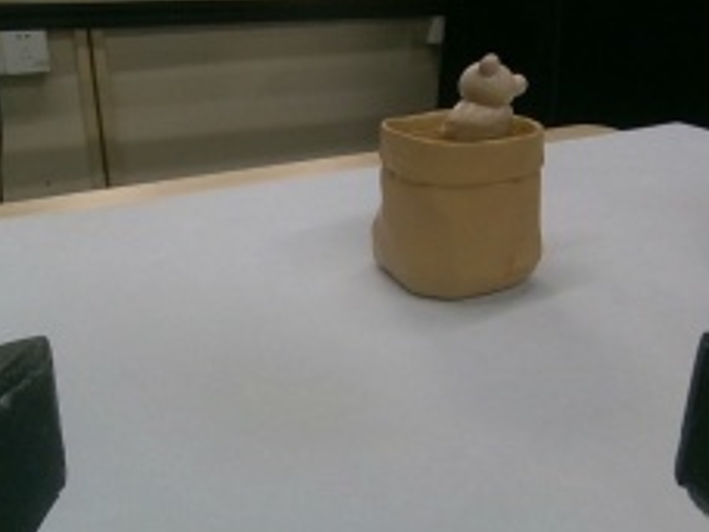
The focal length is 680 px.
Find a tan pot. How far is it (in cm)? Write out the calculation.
Location: (458, 206)
Edges: (384, 203), (540, 209)
Apparent size = √((540 − 384)² + (209 − 203)²) = 156 px
True size ≈ 7.5 cm
Distance from the camera = focal length × true size ÷ apparent size = 680 × 7.5 ÷ 156 = 32.7 cm
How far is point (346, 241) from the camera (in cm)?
39.4
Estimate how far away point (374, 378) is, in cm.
27.5
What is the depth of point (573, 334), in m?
0.306
